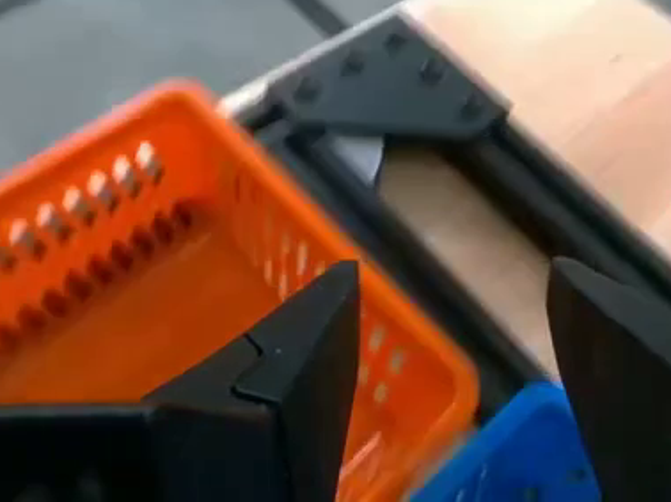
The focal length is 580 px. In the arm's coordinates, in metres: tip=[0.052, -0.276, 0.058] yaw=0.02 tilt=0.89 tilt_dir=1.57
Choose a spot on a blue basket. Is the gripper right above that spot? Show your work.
Blue basket: pixel (512, 446)
Going straight down, the gripper lands at: (451, 326)
Error right in the picture: about 0.012 m
Error up in the picture: about -0.025 m
Picture right, in the arm's axes = (cos(yaw), sin(yaw)) = (cos(0.02), sin(0.02)) = (1.000, 0.020)
Picture up, in the arm's axes = (-sin(yaw), cos(yaw)) = (-0.020, 1.000)
Move = error right * picture right + error up * picture up = 0.012 * (1.000, 0.020) + (-0.025) * (-0.020, 1.000) = (0.013, -0.025) m
New position = tip + move = (0.052, -0.276) + (0.013, -0.025) = (0.065, -0.301) m
Distance to move = sqrt(0.013^2 + (-0.025)^2) = 0.028 m
Lined up (within 0.02 m)? 0.028 >= 0.02, so no
